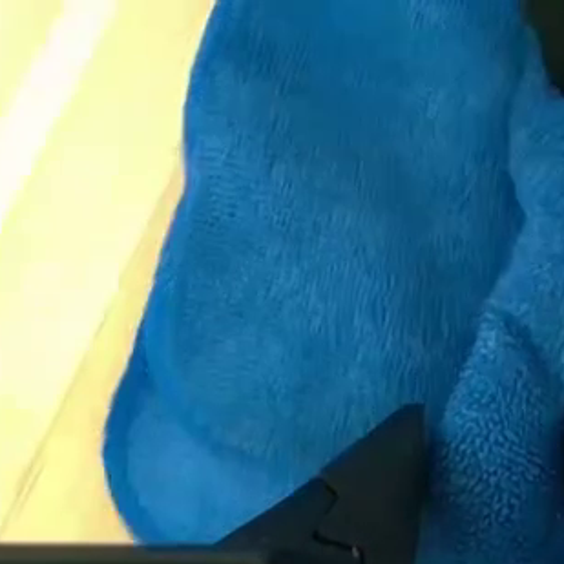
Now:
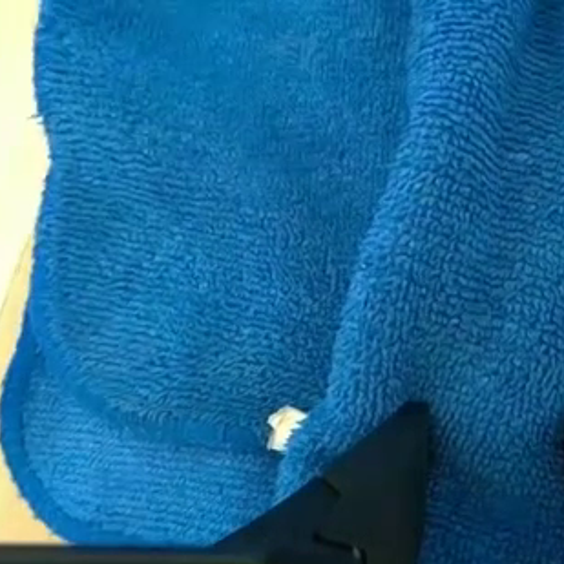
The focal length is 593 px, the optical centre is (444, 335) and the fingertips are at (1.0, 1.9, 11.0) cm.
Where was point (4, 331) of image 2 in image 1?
[113, 340]
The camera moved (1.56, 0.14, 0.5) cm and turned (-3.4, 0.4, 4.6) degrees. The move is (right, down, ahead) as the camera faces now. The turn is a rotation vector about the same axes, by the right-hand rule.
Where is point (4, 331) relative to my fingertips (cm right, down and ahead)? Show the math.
In image 1: (113, 340)
Lens distortion: small
With the camera's turn undone = (113, 340) rotated by (3.4, -0.4, -4.6) degrees = (108, 332)
Disparity in x = 108 − 4 = 104 px
Pixels from centre = 108 − 444 = -336 px
Depth = (focal length × move right − pixels from centre × move ahead) / disparity = (593 × 1.56 − (-336) × 0.5) / 104 = (925.08 − (-168)) / 104 = 1093.08 / 104 = 10.5 cm
Right of the camera = (x − centre x) × depth / focal length = (4 − 444) × 10.5 / 593 = -7.8 cm
Down from the camera = (y − centre y) × depth / focal length = (331 − 335) × 10.5 / 593 = -0.1 cm
From the fingertips = (right, down, depth) − fingertips = (-7.8, -0.1, 10.5) − (1.0, 1.9, 11.0) = (-8.8, -2.0, -0.5) cm
Between the fingers? no
